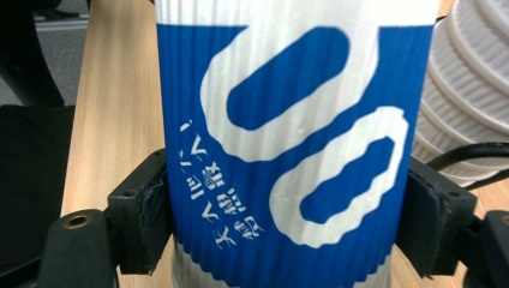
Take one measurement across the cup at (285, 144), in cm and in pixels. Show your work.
True span ~ 5.6 cm
Edges: (166, 144), (411, 144)
Apparent span = 411 - 166 = 245 px
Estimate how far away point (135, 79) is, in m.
0.269
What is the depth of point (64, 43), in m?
1.055
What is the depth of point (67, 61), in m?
1.012
